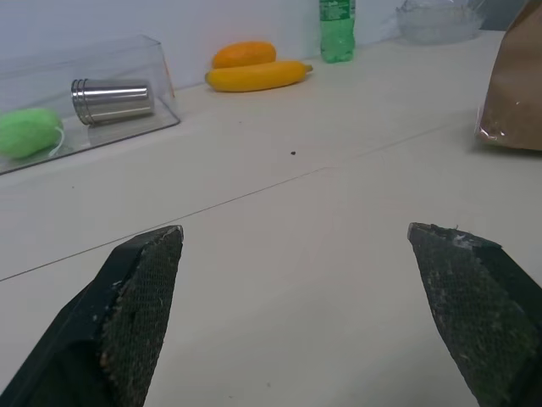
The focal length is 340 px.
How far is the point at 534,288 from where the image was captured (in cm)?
6.3

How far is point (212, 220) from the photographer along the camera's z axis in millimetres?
240

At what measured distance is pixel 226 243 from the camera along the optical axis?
0.215 m

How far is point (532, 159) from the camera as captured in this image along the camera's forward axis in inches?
9.76

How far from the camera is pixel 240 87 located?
514 mm

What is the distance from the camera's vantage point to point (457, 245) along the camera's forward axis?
78 millimetres

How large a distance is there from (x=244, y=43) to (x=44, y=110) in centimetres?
33.3

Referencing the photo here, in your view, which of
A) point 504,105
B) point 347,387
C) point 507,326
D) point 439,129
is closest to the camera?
point 507,326

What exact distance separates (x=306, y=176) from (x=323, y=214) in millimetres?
56

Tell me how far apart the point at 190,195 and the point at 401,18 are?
0.615m

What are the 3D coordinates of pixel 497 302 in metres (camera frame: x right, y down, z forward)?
(0.045, 0.019, 0.065)

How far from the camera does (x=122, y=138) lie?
0.407m

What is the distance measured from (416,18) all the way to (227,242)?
24.95 inches

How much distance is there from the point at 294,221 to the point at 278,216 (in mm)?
13

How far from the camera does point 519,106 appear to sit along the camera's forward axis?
23.7cm

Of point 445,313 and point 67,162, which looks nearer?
point 445,313

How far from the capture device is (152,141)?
0.391 meters

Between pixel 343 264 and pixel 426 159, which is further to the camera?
pixel 426 159

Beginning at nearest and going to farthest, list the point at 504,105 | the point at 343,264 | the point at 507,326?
the point at 507,326, the point at 343,264, the point at 504,105

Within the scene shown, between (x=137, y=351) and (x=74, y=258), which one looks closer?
(x=137, y=351)

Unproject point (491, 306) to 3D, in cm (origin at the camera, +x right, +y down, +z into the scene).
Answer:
(4.4, 2.0, 6.6)

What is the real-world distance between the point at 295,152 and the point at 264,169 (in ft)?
0.132

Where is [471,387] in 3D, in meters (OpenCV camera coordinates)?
(0.044, 0.040, 0.072)
